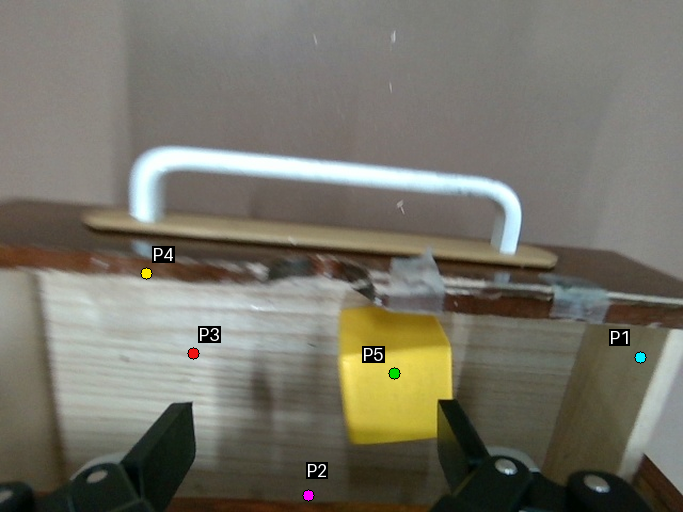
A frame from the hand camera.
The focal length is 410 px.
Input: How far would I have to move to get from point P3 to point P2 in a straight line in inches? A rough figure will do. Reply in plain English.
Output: Around 5 inches.
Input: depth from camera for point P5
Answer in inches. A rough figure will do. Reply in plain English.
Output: About 6 inches.
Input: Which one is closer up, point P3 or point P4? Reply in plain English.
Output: Pretty sure it's point P4.
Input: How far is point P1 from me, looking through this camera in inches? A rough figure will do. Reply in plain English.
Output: Roughly 7 inches from the viewpoint.
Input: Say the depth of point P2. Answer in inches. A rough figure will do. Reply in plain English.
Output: Around 10 inches.
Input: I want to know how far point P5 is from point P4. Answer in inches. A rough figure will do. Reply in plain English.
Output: It comes to 4 inches.
